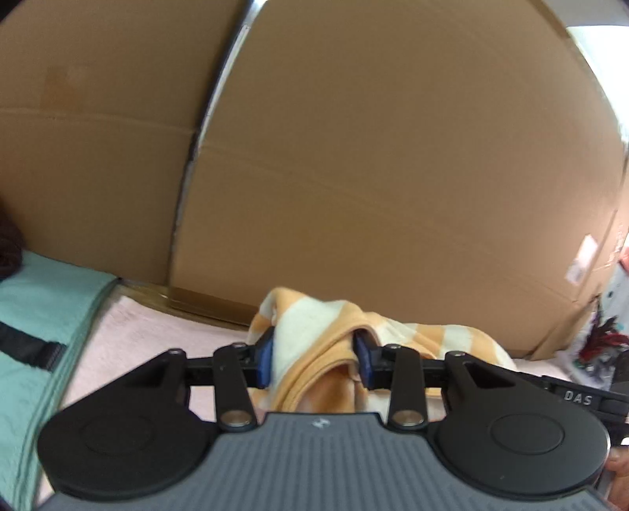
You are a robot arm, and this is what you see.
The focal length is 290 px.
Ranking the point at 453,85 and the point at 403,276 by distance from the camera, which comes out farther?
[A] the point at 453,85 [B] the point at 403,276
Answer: B
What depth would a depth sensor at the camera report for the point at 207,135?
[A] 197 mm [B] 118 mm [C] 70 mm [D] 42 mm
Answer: A
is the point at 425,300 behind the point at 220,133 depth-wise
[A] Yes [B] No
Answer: A
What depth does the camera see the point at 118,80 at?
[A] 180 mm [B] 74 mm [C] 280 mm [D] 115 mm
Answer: A
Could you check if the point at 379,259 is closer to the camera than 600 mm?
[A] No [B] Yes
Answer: B
